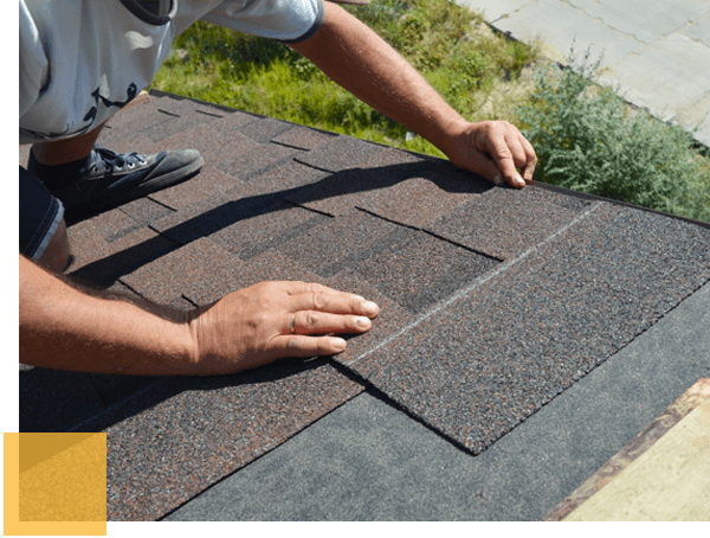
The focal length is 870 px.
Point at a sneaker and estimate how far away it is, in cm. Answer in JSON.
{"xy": [122, 178], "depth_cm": 143.3}
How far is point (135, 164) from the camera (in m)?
1.447
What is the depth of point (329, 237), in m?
1.179
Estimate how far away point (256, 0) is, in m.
1.194
